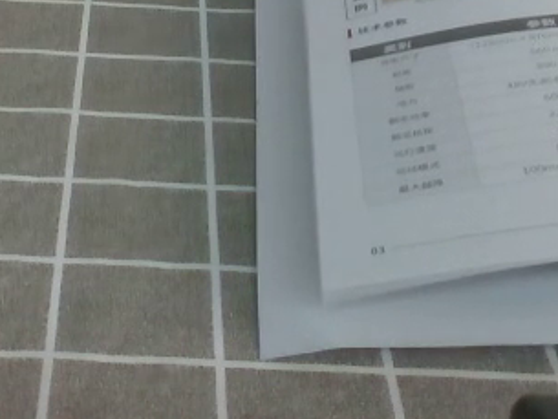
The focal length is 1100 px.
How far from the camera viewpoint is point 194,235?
1.173ft

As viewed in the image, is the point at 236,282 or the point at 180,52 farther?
the point at 180,52

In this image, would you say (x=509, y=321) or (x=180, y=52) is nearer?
(x=509, y=321)

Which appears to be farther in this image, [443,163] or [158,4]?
[158,4]

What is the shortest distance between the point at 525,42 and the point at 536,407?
0.931 feet

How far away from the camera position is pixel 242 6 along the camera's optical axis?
47.3 cm

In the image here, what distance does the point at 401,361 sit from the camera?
12.87 inches

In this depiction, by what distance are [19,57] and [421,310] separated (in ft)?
0.64

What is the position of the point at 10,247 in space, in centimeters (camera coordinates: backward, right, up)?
(-34.2, -8.5, -1.2)

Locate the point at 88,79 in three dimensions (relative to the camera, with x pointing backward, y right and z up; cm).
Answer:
(-41.8, -7.3, 5.0)

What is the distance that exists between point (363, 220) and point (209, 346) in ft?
0.20

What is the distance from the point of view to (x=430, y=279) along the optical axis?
12.47 inches

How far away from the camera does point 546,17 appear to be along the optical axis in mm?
386

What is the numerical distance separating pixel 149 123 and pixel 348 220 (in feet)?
0.32

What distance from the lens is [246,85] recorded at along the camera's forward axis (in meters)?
0.43

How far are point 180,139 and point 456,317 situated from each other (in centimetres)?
12.3

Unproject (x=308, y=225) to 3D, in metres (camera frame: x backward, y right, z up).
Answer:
(-0.361, 0.009, -0.005)

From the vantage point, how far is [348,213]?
13.51 inches

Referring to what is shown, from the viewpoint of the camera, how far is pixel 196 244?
354mm

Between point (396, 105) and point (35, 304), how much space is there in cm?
13.6

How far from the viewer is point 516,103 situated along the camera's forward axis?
357mm
